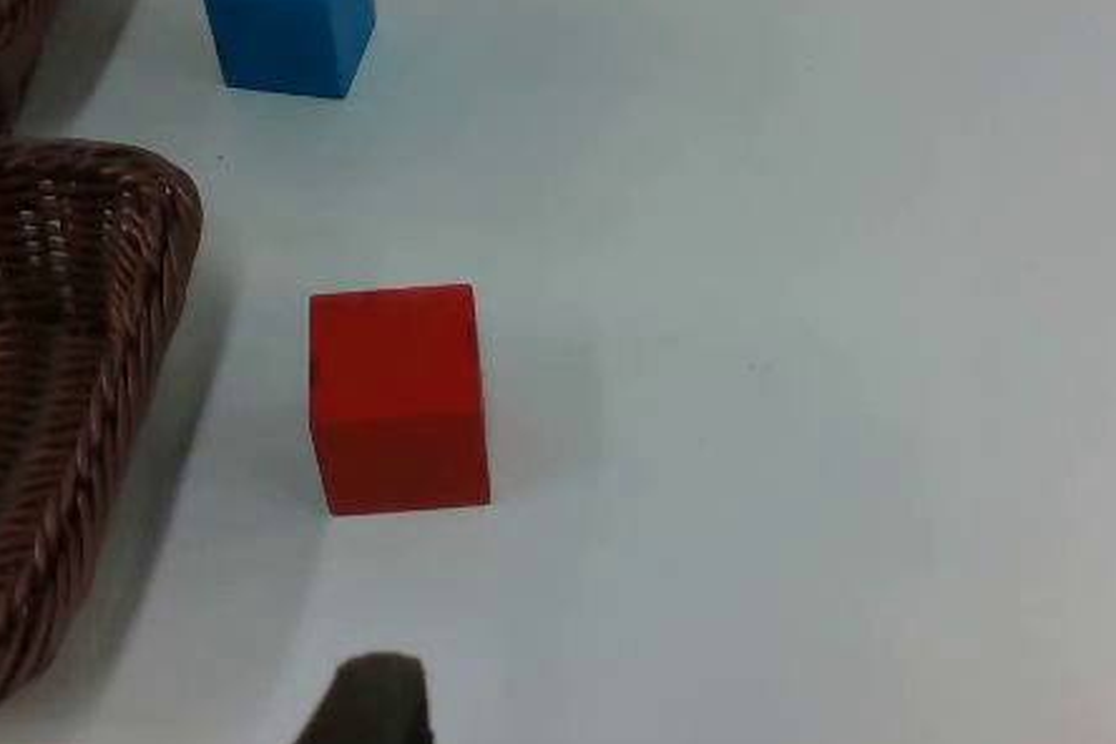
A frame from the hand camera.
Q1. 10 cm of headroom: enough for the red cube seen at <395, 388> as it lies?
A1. Yes.

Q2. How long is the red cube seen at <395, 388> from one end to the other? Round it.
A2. Around 7 cm.

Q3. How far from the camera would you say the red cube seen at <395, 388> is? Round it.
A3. Around 43 cm.

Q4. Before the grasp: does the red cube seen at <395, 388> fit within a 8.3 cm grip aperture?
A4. Yes.

